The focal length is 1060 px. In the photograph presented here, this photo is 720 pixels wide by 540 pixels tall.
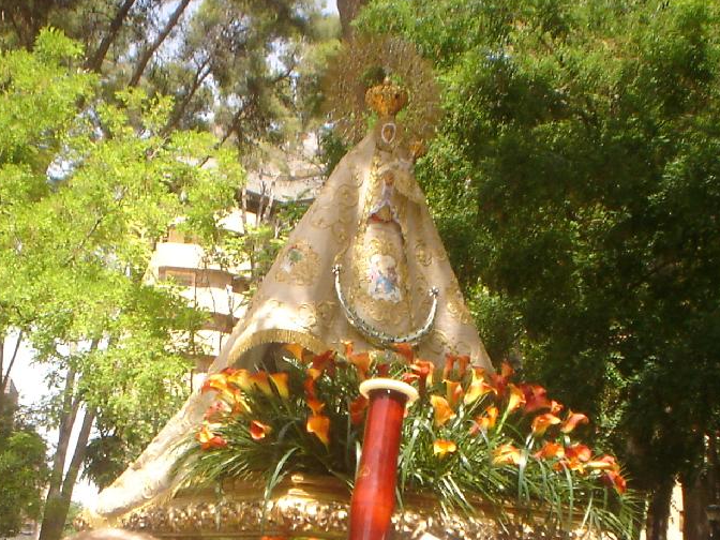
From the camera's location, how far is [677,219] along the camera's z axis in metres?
9.42

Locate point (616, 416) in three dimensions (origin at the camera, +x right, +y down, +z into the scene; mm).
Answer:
(2600, 1482, 10718)

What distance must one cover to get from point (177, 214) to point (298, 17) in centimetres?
763

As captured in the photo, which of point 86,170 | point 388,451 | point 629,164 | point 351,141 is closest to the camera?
point 388,451

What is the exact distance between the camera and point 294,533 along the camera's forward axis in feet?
13.7

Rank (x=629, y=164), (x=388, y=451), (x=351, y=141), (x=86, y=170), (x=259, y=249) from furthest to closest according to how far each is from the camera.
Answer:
(x=259, y=249) → (x=86, y=170) → (x=629, y=164) → (x=351, y=141) → (x=388, y=451)

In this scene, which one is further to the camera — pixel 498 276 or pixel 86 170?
pixel 86 170

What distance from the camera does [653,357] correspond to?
9524 millimetres

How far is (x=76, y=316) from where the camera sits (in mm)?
12318

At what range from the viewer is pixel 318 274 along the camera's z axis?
5282 millimetres

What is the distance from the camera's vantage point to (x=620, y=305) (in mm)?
9979

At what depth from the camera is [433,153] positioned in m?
10.8

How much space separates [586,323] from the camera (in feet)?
32.4

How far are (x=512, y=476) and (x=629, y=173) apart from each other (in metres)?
5.51

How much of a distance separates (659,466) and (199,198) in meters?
6.76

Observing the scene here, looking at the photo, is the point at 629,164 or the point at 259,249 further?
the point at 259,249

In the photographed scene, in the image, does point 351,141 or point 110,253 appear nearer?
point 351,141

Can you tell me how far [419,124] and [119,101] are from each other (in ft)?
47.8

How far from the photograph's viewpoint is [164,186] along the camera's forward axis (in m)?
13.4

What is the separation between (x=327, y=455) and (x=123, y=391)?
401 inches

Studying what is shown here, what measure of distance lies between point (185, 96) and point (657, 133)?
12.7 meters

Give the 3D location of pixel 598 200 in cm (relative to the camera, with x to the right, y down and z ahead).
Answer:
(228, -66, 1012)

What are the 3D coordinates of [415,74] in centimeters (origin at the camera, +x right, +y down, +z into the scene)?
(33, -117, 633)
